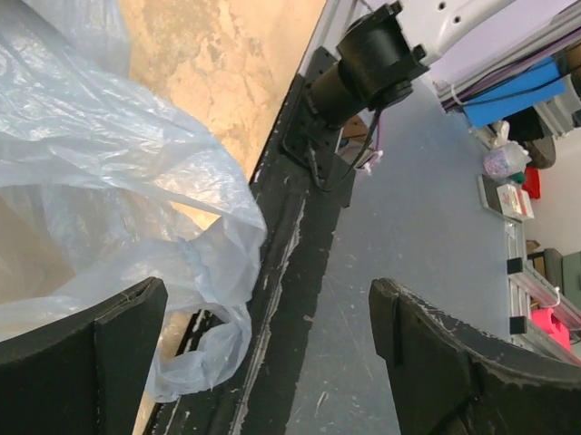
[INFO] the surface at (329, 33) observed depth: 0.572 m
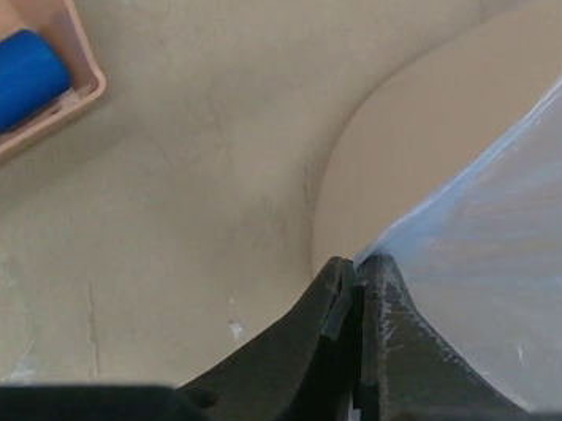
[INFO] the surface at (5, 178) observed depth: 0.279 m
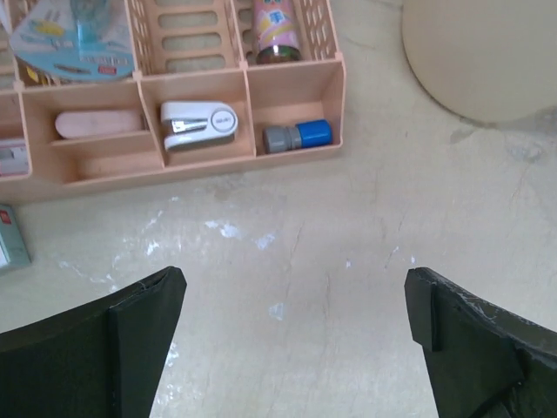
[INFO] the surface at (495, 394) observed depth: 0.080 m
